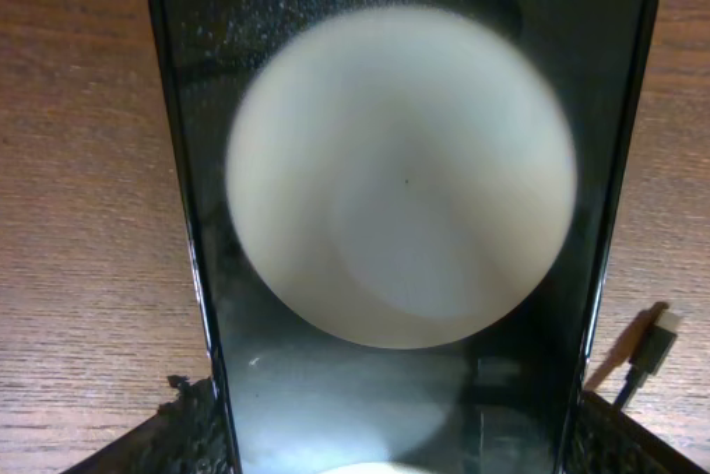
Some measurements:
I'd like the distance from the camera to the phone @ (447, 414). I'd estimate 3.4 in.
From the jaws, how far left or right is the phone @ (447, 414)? About 0.4 in right.
